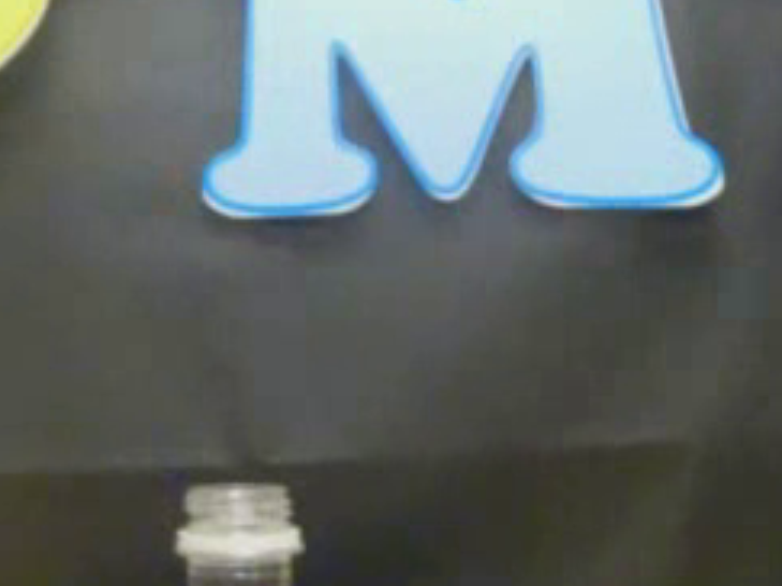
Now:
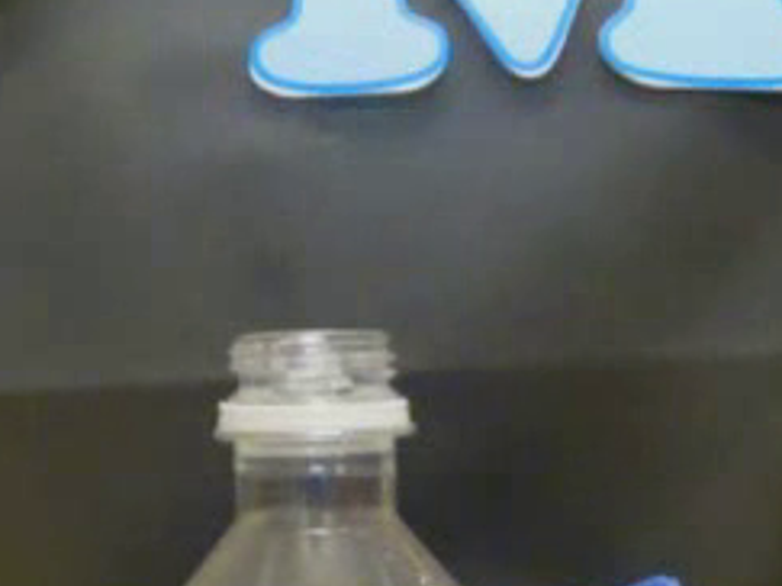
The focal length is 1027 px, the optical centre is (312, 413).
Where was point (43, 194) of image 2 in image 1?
[21, 298]
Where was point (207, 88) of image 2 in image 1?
[165, 205]
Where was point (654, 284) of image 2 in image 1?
[554, 380]
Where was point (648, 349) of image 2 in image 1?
[547, 436]
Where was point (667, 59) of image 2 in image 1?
[570, 181]
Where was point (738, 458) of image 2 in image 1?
[628, 530]
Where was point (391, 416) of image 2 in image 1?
[288, 541]
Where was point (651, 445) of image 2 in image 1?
[550, 520]
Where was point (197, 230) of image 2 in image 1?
[156, 332]
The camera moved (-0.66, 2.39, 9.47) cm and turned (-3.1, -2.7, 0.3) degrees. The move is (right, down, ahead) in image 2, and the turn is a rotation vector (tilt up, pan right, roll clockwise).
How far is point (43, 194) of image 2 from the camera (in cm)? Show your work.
Same point in image 1: (21, 298)
Lens distortion: too large to triangulate
Depth by eye ~ 59.2 cm
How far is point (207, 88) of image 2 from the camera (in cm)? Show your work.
Same point in image 1: (165, 205)
Lens distortion: too large to triangulate
Depth by eye ~ 58.7 cm
